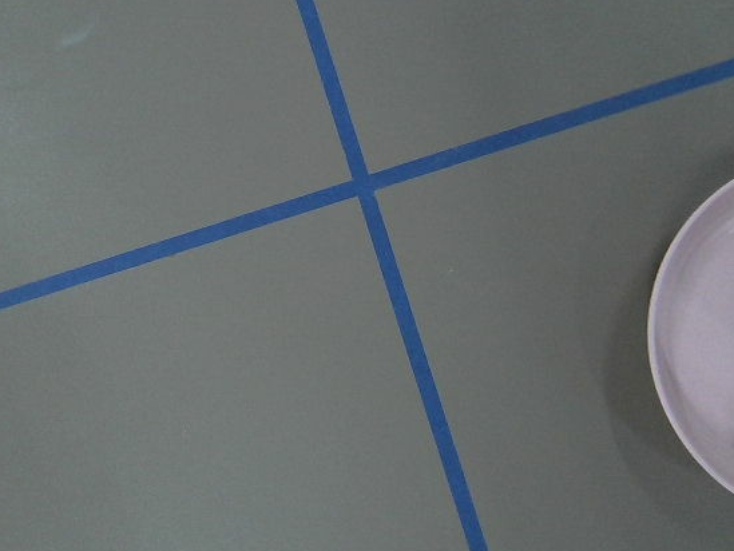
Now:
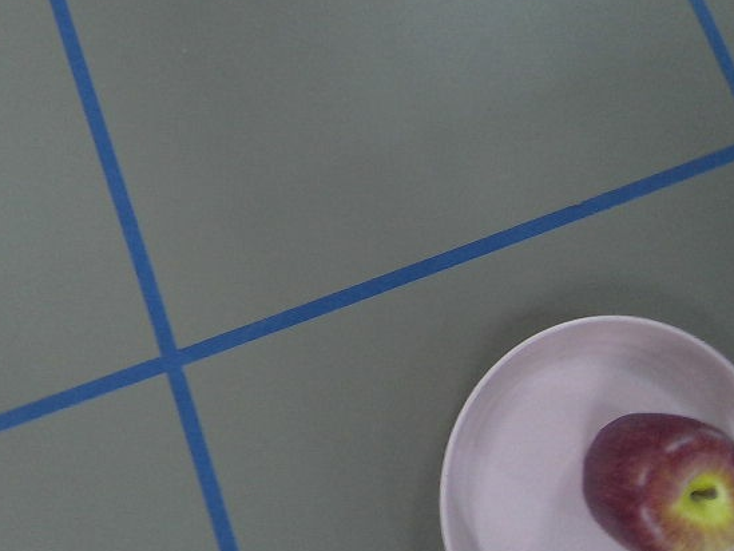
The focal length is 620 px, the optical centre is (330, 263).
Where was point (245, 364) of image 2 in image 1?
[436, 192]
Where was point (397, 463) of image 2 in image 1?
[590, 296]
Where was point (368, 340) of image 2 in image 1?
[565, 172]
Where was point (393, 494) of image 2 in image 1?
[585, 326]
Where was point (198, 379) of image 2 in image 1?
[389, 203]
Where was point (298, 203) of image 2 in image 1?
[496, 29]
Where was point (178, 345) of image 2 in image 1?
[369, 170]
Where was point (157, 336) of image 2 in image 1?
[348, 161]
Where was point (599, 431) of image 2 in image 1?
out of view
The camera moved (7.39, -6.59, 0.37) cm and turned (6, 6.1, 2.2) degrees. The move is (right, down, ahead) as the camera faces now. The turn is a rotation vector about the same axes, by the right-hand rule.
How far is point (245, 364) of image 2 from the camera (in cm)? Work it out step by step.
In image 1: (436, 192)
Lens distortion: small
With the camera's turn undone = (436, 192) rotated by (-6, -6.1, -2.2) degrees = (367, 255)
Disparity in x = 367 - 245 = 122 px
Pixels from centre = 367 - 330 = 37 px
Depth = (focal length * move right - pixels from centre * move ahead) / disparity = (620 * 7.39 - 37 * 0.37) / 122 = (4581.8 - 13.69) / 122 = 4568.11 / 122 = 37.4 cm
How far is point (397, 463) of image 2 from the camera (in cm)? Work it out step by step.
In image 1: (590, 296)
Lens distortion: small
With the camera's turn undone = (590, 296) rotated by (-6, -6.1, -2.2) degrees = (520, 351)
Disparity in x = 520 - 397 = 123 px
Pixels from centre = 520 - 330 = 190 px
Depth = (focal length * move right - pixels from centre * move ahead) / disparity = (620 * 7.39 - 190 * 0.37) / 123 = (4581.8 - 70.3) / 123 = 4511.5 / 123 = 36.7 cm
